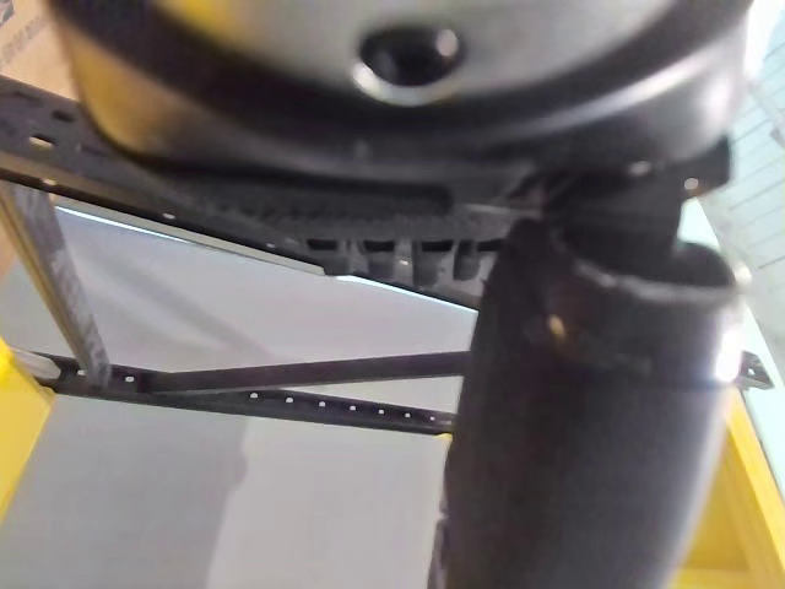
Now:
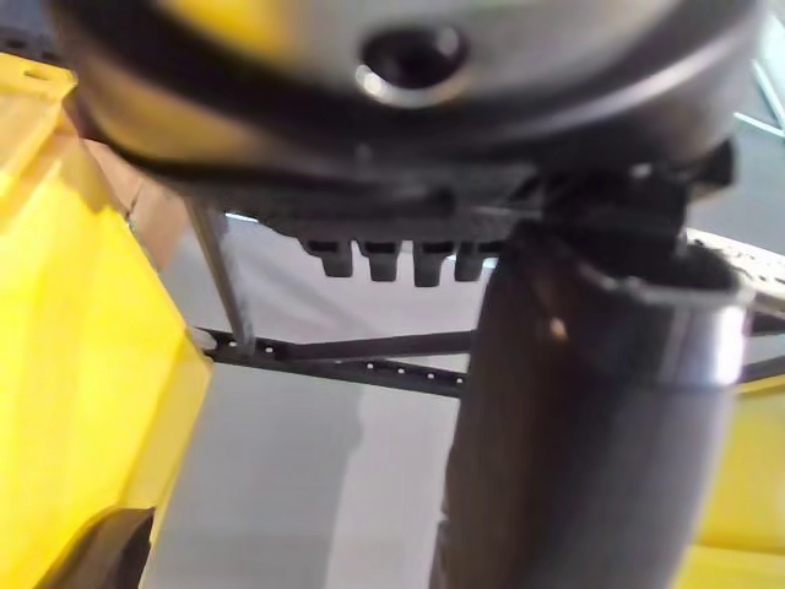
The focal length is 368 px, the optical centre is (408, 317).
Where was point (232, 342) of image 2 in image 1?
[80, 371]
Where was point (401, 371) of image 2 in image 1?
[290, 400]
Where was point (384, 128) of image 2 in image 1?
on the gripper
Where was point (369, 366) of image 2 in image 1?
[253, 396]
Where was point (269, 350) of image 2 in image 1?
[129, 379]
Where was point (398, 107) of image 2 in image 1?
moved
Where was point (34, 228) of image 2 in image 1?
out of view
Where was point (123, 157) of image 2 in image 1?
on the gripper
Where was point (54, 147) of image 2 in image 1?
out of view
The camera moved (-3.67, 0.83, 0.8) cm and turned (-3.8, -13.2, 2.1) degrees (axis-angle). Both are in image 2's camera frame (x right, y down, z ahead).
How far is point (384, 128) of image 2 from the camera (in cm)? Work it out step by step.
Match in image 1: it moves with the camera, so can't triangulate
Depth by eye ≈ 4.8 cm
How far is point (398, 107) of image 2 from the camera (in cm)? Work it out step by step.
Match in image 1: it moved, so can't triangulate
Depth by eye ≈ 4.7 cm
